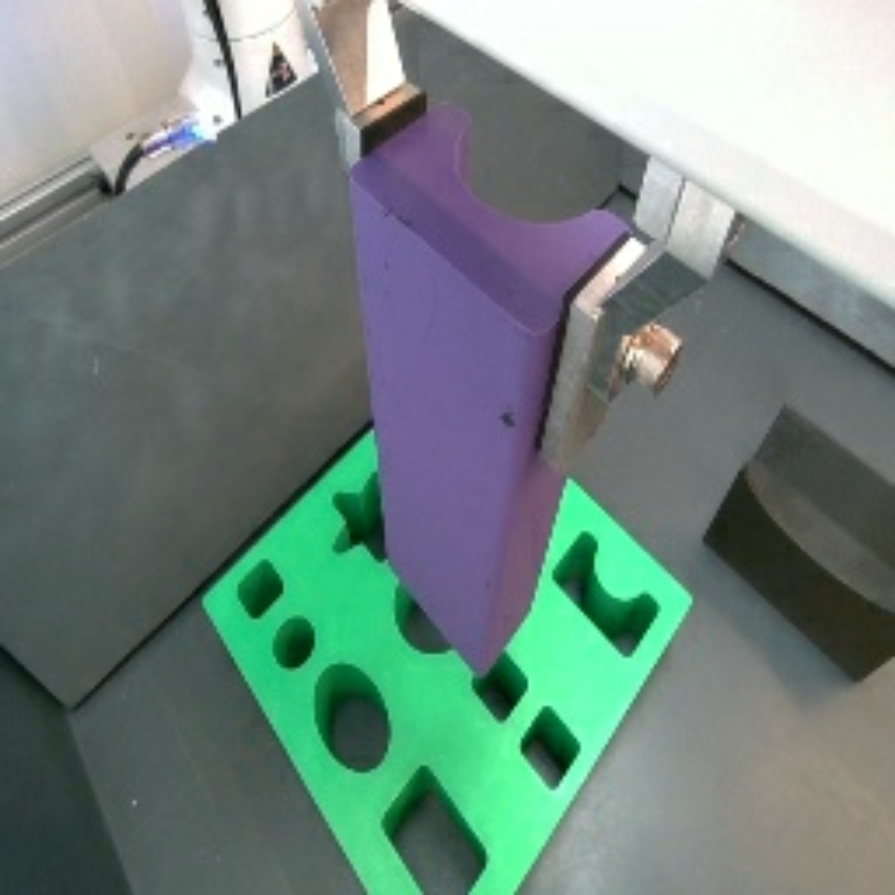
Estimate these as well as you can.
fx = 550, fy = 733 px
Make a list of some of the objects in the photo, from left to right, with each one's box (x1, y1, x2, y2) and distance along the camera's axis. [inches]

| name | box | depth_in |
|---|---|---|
| green shape sorting board | [206, 434, 689, 895] | 14.4 |
| black curved block | [706, 409, 895, 678] | 16.3 |

